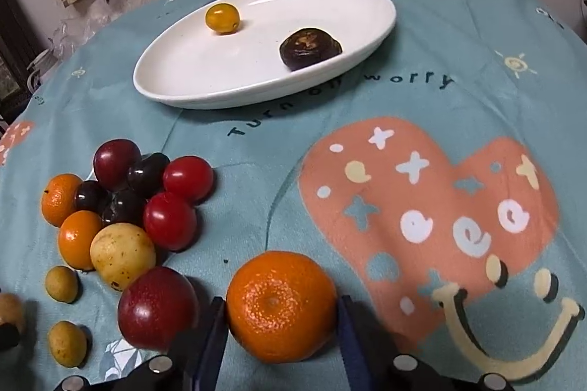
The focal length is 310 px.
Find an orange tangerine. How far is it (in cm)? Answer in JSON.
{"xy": [282, 306], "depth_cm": 10.7}
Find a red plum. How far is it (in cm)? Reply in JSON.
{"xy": [157, 306], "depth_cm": 12.0}
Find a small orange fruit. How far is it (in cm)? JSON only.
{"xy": [221, 17], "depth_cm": 28.1}
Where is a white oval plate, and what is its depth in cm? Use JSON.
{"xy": [238, 64], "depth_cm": 25.7}
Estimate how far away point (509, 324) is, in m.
0.107
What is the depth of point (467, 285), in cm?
12.3
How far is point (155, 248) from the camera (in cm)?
17.3
